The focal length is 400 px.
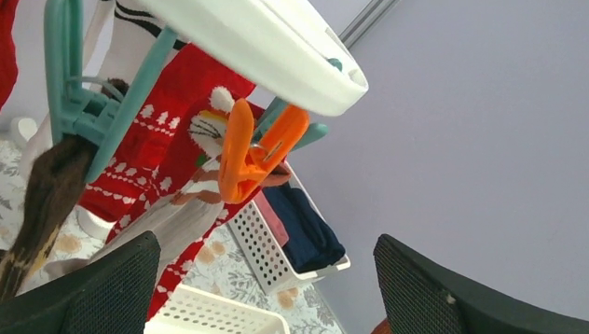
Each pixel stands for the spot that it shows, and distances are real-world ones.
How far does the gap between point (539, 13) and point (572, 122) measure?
0.200 meters

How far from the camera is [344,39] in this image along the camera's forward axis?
0.903m

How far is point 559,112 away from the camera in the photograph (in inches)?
27.64

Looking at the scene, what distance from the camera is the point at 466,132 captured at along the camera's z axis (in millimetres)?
775

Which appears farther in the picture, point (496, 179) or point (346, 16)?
point (346, 16)

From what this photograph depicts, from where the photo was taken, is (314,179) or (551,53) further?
(314,179)

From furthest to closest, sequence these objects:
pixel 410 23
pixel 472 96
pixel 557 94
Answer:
pixel 410 23, pixel 472 96, pixel 557 94

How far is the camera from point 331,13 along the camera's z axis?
0.833m

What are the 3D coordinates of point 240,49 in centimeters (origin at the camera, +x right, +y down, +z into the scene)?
(-1.4, -2.9, 10.3)

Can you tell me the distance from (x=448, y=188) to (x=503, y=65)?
0.793ft

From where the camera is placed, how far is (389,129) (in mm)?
851

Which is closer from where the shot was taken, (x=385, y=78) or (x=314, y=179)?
(x=385, y=78)

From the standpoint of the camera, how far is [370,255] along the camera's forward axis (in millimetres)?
858

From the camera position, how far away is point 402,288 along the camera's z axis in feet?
0.393

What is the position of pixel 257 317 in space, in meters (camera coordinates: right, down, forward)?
(-0.053, 0.215, 0.558)

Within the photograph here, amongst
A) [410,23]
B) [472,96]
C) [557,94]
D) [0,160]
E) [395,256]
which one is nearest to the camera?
[395,256]

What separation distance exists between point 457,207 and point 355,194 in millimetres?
208

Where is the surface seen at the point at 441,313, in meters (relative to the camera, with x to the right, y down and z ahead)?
(0.034, 0.034, 0.093)

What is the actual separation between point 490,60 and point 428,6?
0.546ft

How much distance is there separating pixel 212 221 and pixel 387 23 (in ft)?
2.399

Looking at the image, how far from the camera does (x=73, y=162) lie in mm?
127

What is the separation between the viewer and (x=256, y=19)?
0.098m

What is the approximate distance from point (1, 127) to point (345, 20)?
666mm
